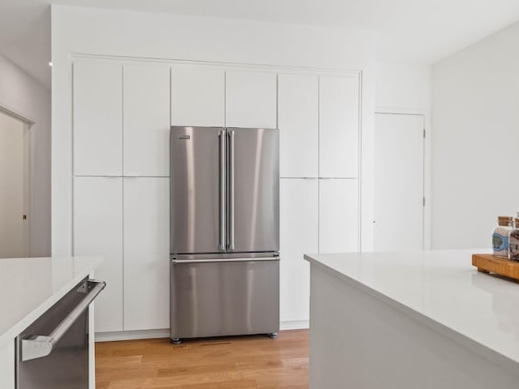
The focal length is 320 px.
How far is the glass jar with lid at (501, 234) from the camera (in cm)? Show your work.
Opposite edges: (504, 216), (498, 256)
True span ≈ 14.4 cm
Span in pixels = √((504 - 498)² + (256 - 216)²) = 40 px
Depth = focal length × true span / span in pixels = 320 × 14.4 / 40 = 115.2 cm
